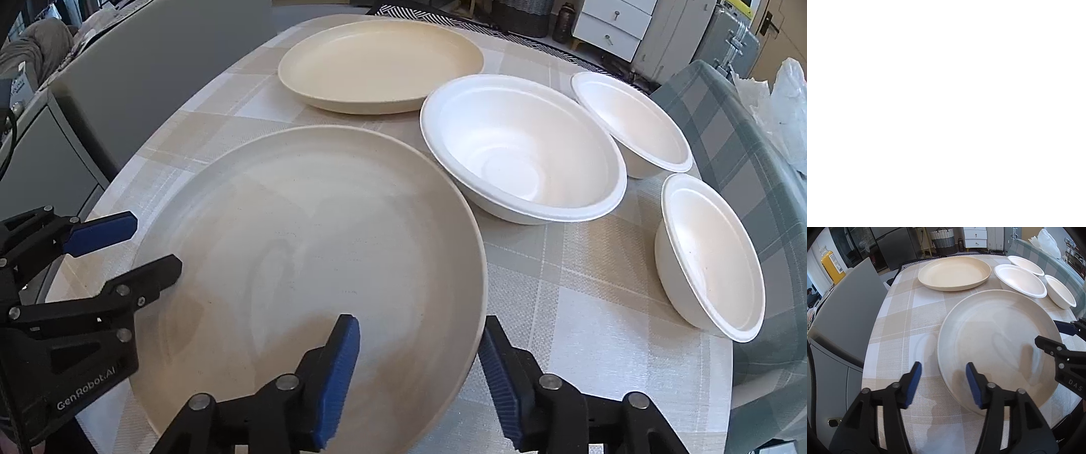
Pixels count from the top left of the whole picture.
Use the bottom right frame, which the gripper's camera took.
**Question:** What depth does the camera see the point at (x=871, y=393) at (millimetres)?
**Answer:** Roughly 60 millimetres.

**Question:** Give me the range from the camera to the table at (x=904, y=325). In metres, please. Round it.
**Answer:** 0.24 metres, roughly.

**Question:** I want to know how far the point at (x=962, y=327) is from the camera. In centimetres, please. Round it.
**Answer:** 19 centimetres or so.

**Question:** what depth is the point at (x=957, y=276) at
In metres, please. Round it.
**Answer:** Its depth is about 0.31 metres.

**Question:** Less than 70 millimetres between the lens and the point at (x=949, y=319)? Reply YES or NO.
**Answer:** NO.

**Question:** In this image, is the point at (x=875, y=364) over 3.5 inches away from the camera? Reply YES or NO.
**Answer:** YES.

